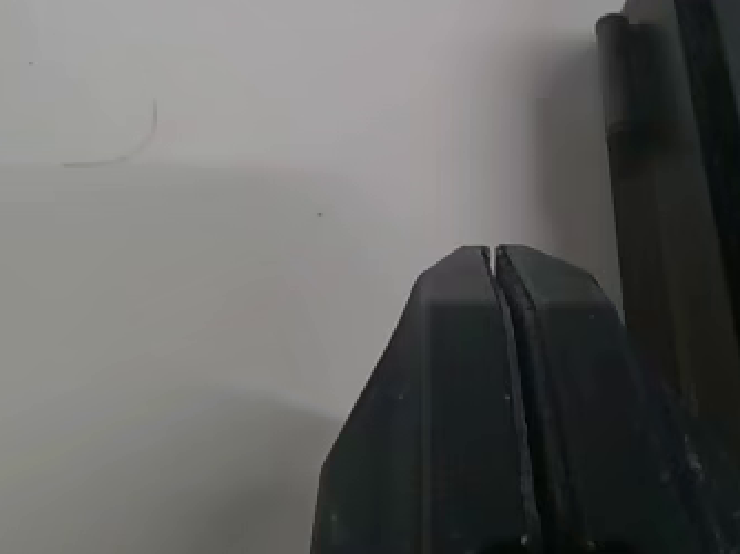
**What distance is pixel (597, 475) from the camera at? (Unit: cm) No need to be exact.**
~6cm.

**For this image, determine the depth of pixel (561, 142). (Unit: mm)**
~142mm.

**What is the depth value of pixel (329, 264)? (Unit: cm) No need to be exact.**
~12cm.

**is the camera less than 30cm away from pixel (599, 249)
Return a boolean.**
True

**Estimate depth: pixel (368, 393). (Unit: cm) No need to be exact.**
~7cm.

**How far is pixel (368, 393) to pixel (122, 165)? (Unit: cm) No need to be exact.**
~7cm.

